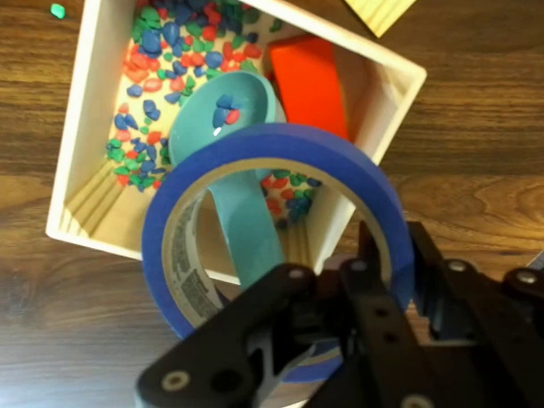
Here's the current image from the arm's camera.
Question: Where in the image do you see a pale box, and how far from the camera (in mm)?
Answer: (x=73, y=142), 183 millimetres

Question: How much extra distance from the camera does the blue masking tape at (x=285, y=142) have compared with point (x=428, y=383)?
Answer: About 54 millimetres

